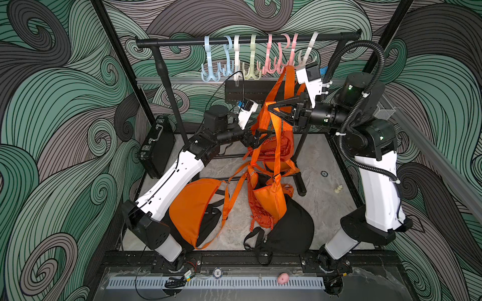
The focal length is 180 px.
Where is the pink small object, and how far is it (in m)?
(283, 279), 0.695 m
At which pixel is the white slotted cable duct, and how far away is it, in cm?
(302, 282), 71.3 cm
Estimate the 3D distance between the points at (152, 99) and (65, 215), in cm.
71.0
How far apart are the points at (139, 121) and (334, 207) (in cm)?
115.6
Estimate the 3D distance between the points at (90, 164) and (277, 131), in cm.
72.1
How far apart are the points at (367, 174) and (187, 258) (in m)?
0.720
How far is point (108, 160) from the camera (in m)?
0.812
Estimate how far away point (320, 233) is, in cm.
83.3
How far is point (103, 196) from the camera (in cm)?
78.1
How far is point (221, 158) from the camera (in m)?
1.099
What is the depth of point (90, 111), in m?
0.707
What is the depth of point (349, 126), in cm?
38.3
